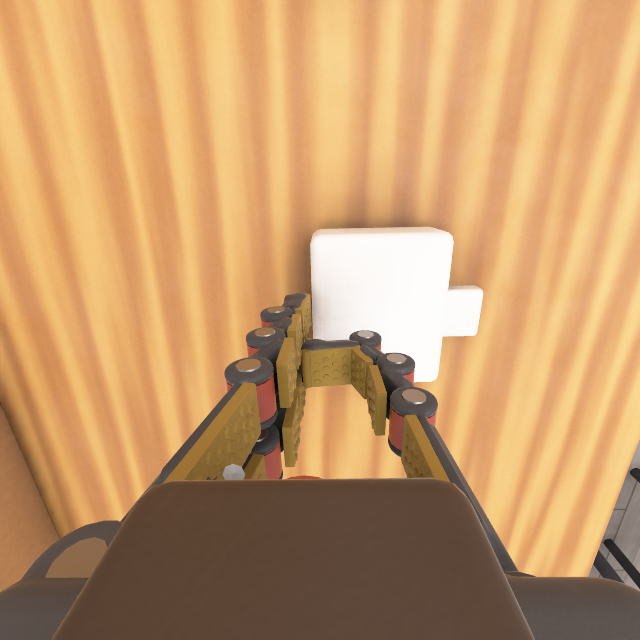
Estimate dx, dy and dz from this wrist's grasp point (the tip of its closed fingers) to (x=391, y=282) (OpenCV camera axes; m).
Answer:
(0.039, -0.034, 0.020)

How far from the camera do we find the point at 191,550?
25 millimetres

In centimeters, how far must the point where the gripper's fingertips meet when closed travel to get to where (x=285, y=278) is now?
7.6

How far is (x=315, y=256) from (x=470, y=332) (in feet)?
0.339

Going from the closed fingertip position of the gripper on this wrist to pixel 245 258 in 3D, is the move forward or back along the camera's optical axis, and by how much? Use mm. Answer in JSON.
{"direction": "forward", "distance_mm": 55}

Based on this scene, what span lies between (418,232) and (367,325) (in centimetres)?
6.0

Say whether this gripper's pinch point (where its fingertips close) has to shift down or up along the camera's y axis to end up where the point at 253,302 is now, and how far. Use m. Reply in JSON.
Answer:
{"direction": "up", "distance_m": 0.025}

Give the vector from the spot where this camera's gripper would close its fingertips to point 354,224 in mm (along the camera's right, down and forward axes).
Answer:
(20, -74, 46)

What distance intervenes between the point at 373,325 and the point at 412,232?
0.057 m

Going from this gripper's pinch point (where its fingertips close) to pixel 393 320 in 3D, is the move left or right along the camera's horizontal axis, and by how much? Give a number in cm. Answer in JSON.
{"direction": "right", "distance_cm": 4.1}

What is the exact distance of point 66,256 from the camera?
0.224 metres

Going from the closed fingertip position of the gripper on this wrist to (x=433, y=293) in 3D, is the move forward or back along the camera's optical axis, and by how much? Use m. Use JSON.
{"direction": "forward", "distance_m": 0.022}

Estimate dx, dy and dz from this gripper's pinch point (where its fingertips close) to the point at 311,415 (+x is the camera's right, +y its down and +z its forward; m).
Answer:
(-0.009, 0.064, 0.098)

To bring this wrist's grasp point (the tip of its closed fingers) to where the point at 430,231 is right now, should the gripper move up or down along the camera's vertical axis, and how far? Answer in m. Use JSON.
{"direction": "up", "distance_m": 0.062}

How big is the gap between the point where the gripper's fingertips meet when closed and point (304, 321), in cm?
1.8

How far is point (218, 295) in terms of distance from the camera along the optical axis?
0.763 ft

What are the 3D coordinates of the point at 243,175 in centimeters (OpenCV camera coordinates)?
(-4.7, -8.9, 20.5)

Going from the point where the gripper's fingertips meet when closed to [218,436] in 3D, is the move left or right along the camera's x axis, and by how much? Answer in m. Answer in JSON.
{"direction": "left", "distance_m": 0.025}

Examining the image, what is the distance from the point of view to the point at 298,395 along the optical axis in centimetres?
14.1

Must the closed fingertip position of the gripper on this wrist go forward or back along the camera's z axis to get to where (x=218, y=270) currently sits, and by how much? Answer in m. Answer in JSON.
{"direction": "forward", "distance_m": 0.058}
